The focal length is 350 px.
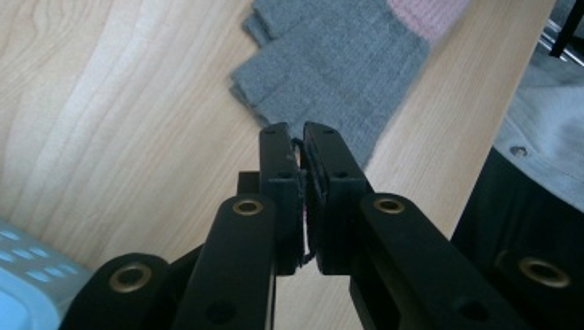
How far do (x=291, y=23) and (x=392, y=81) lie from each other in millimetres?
77

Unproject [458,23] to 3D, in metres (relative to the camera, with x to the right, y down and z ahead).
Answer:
(0.121, -0.104, 0.258)

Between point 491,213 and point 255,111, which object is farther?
point 491,213

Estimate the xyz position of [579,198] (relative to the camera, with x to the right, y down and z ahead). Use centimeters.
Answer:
(18.2, 2.1, 23.2)

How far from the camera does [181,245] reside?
0.605 ft

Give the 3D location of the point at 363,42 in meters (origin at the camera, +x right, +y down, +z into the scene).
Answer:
(0.047, -0.081, 0.233)

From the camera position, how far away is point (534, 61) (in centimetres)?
29.1

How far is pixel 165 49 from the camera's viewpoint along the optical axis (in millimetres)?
201

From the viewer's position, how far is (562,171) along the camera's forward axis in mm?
249

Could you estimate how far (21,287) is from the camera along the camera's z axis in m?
0.10

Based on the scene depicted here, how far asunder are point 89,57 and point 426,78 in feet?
0.70

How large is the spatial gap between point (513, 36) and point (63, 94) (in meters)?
0.31

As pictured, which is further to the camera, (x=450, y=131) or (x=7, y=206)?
(x=450, y=131)

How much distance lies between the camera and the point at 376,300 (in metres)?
0.07

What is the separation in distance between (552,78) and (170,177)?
293mm

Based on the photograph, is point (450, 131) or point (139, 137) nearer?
point (139, 137)

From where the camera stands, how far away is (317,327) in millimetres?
195

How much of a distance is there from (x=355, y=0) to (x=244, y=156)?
5.19 inches

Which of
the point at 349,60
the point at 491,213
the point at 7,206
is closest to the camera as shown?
the point at 7,206

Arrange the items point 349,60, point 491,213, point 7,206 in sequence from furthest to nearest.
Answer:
point 491,213 → point 349,60 → point 7,206

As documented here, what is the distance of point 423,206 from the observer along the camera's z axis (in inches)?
8.86

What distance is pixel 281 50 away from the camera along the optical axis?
0.21 metres

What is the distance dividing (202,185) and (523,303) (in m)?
0.16
